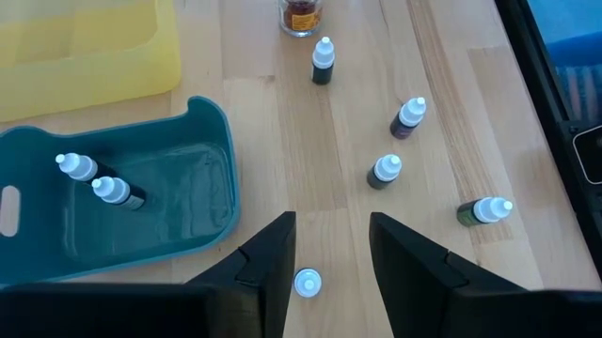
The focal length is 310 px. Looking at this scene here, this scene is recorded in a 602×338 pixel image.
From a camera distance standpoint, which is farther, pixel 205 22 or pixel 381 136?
pixel 205 22

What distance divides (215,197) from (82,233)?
10.4 cm

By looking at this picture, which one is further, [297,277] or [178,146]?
[178,146]

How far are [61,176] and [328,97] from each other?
0.741 feet

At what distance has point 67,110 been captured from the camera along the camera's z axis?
0.263m

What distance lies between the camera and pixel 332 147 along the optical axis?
26.2 cm

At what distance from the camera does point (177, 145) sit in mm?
251

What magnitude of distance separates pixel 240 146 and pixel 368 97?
0.404 feet

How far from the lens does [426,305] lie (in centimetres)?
6.6

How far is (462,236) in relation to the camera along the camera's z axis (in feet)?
0.795

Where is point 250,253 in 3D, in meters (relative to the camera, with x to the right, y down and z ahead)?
(-0.012, 0.019, 0.071)

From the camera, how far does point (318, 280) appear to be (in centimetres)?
19.7

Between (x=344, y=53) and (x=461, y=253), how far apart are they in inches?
7.98

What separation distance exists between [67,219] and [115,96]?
107 millimetres

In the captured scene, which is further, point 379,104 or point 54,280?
point 379,104

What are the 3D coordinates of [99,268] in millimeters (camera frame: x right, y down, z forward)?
(-151, 71, 223)

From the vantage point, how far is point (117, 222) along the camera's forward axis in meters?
0.236

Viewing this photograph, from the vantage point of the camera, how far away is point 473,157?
262mm

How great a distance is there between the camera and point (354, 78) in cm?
28.2

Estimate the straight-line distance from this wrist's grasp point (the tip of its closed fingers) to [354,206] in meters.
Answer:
0.141

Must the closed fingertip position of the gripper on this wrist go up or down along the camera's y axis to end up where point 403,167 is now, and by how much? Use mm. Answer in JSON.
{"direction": "up", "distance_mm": 23}

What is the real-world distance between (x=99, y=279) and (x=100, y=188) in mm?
79

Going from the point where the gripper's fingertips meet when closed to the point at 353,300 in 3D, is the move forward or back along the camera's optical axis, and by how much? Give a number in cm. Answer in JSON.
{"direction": "forward", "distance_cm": 11.7}

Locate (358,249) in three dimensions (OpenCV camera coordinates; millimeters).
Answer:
(43, 60, 238)

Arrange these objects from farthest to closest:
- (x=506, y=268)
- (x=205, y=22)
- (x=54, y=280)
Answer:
1. (x=205, y=22)
2. (x=506, y=268)
3. (x=54, y=280)

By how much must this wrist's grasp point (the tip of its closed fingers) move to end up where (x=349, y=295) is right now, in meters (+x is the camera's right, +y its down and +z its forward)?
(0.024, 0.074, 0.118)

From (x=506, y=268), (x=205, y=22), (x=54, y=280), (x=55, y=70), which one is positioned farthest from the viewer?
(x=205, y=22)
